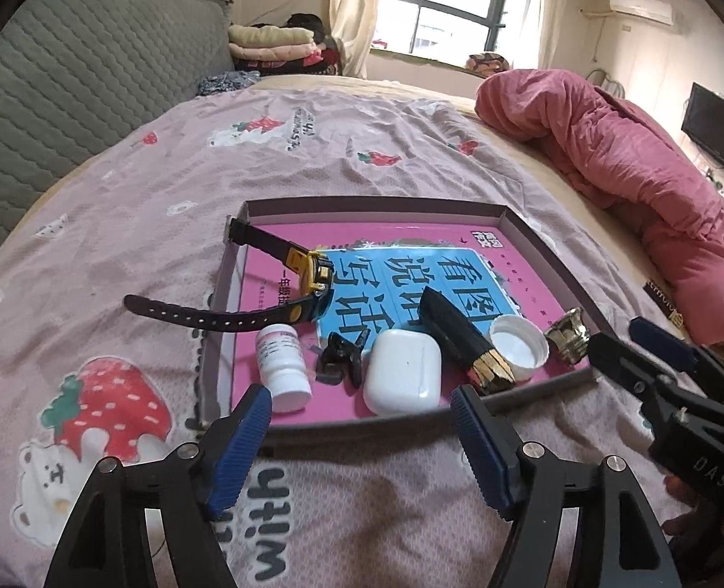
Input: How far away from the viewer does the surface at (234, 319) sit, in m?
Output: Around 0.157 metres
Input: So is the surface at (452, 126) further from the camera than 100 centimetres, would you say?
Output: No
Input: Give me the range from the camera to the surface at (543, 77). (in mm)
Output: Around 616 millimetres
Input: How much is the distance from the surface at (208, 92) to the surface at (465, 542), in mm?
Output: Around 1426 millimetres
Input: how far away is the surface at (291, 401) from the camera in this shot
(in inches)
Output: Around 6.0 inches
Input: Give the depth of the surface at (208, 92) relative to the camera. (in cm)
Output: Around 92.6 centimetres
